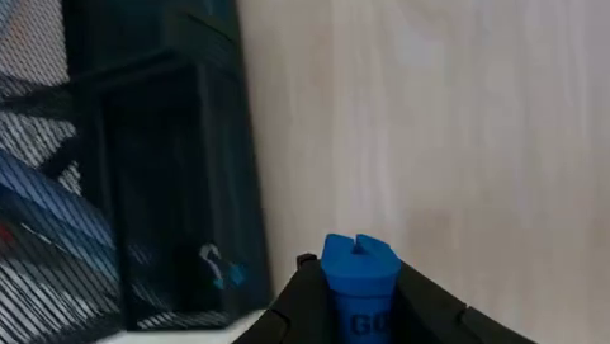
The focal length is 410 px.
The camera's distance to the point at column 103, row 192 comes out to 206 mm.
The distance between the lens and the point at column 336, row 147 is 176 mm.
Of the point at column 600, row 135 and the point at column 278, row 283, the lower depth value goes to the point at column 600, row 135.
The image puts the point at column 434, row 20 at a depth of 164 mm.
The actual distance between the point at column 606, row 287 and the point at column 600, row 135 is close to 53 mm.
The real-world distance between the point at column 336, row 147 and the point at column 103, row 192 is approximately 120 mm.
